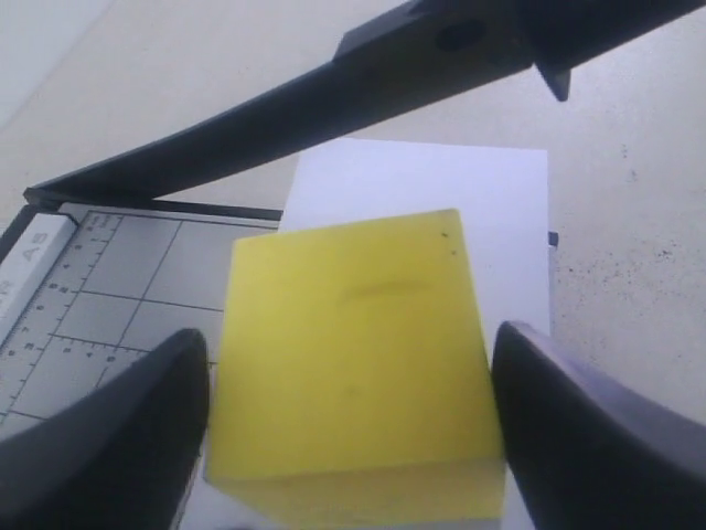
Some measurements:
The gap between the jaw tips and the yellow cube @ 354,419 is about 0.4 inches.
